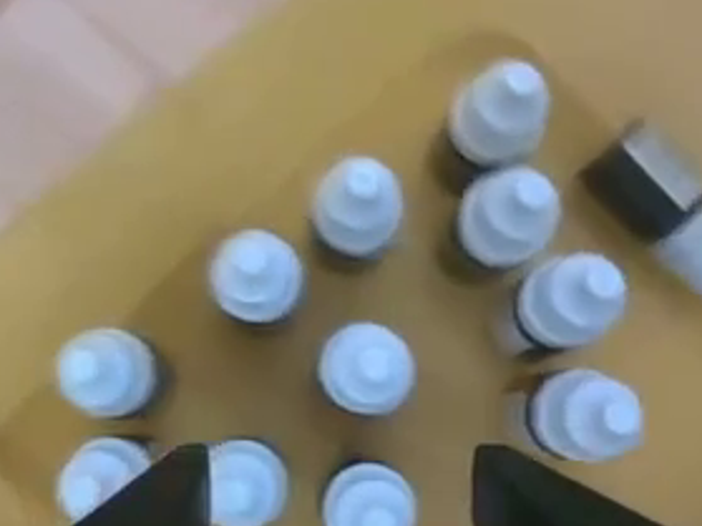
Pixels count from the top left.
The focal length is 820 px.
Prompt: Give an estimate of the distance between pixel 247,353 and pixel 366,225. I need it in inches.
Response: 2.0 inches

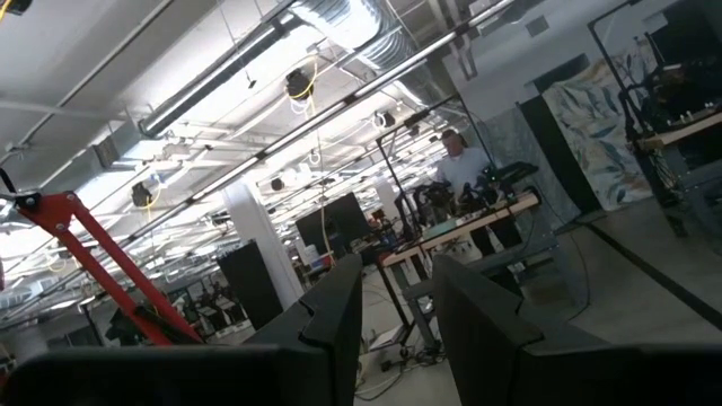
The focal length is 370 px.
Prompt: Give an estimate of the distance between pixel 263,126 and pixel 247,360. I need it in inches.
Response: 176.8 inches

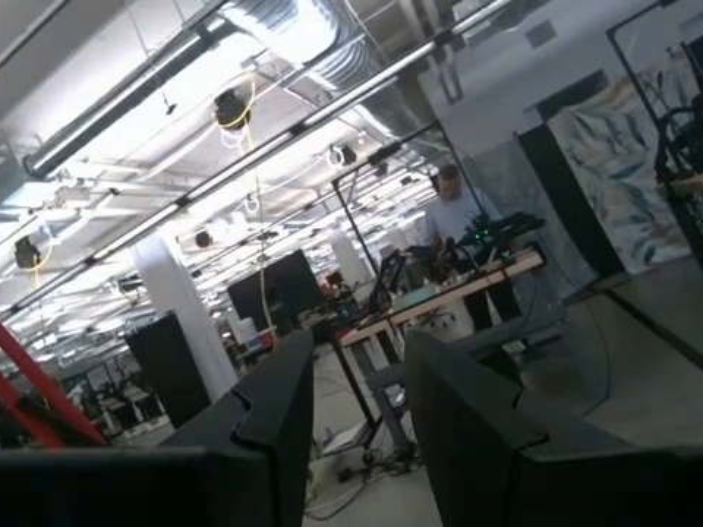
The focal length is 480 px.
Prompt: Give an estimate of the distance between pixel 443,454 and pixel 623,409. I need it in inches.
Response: 112.9 inches

